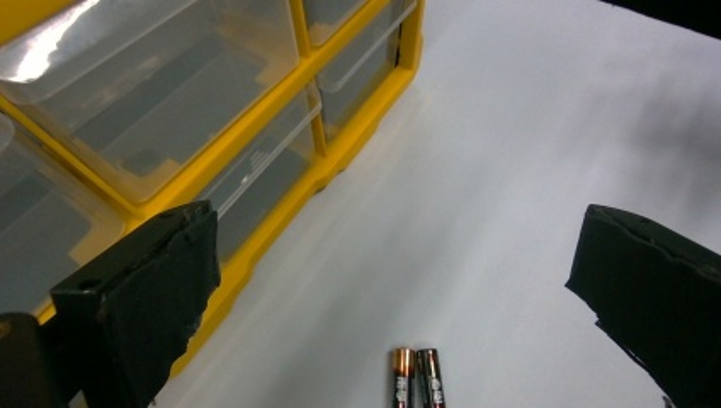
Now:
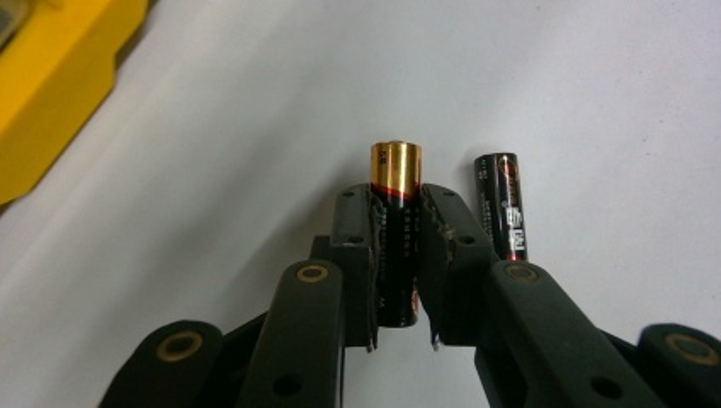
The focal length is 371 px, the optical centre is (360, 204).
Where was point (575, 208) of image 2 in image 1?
[474, 377]
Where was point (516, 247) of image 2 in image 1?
[438, 401]
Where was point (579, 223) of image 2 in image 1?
[476, 386]
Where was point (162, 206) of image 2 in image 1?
[251, 378]
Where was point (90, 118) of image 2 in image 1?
[217, 327]
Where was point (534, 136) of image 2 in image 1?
[449, 336]
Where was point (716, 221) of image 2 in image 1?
[551, 384]
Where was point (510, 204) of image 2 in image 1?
[434, 377]
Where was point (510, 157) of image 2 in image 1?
[433, 351]
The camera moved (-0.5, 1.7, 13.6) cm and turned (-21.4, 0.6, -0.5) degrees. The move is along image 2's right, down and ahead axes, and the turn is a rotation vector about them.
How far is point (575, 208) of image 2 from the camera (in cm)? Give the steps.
Match in image 1: (474, 377)
Lens distortion: small
Without the rotation = (474, 377) rotated by (21.4, -0.6, 0.5) degrees = (459, 228)
Disparity in x = 459 - 575 = -116 px
Pixels from centre = 459 - 360 = 99 px
Depth = (focal length * move right - pixels from centre * move ahead) / disparity = (371 * (-0.5) - 99 * 13.6) / (-116) = (-185.5 - 1346.4) / (-116) = -1531.9 / (-116) = 13.2 cm
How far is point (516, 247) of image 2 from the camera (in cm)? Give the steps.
Match in image 1: (438, 401)
Lens distortion: small
Without the rotation = (438, 401) rotated by (21.4, -0.6, 0.5) degrees = (425, 247)
Disparity in x = 425 - 516 = -91 px
Pixels from centre = 425 - 360 = 65 px
Depth = (focal length * move right - pixels from centre * move ahead) / disparity = (371 * (-0.5) - 65 * 13.6) / (-91) = (-185.5 - 884) / (-91) = -1069.5 / (-91) = 11.8 cm
